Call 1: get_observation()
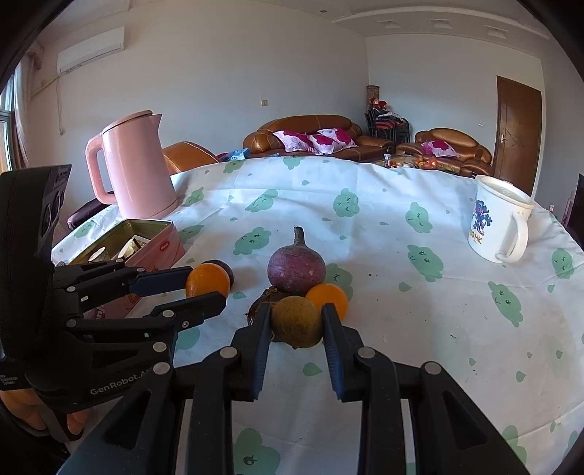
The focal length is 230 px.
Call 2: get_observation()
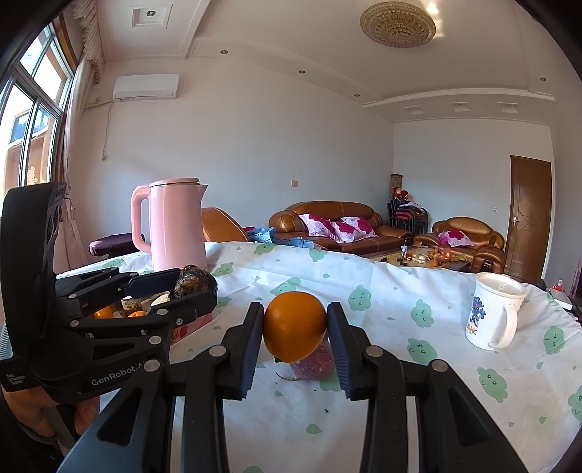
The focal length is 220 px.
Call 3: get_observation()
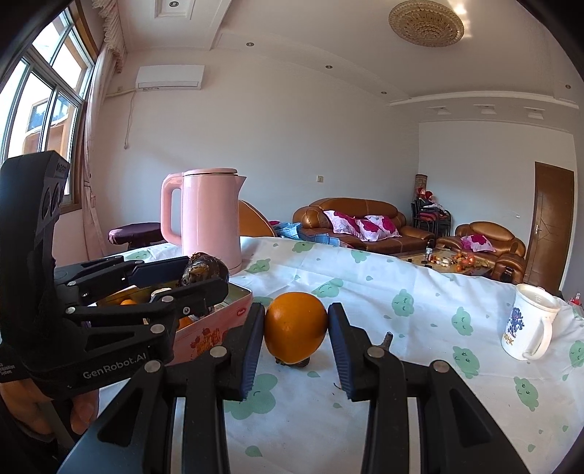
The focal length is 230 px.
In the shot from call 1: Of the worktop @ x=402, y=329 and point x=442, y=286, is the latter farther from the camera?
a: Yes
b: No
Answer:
a
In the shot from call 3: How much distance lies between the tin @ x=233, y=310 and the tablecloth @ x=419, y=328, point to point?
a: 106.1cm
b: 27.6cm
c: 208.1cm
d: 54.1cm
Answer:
b
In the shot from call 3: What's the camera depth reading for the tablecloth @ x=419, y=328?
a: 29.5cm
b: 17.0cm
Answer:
a
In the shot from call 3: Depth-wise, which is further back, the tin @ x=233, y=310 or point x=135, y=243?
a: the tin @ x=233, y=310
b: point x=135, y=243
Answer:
b
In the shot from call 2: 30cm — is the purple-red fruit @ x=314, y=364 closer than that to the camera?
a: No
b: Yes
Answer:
b
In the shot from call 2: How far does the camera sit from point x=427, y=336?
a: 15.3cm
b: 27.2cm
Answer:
b
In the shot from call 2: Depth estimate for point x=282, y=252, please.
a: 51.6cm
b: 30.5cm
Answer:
a
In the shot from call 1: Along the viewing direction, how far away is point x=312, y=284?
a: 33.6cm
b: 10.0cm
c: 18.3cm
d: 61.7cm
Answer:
c
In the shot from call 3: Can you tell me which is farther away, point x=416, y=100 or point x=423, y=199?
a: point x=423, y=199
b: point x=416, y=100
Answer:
a
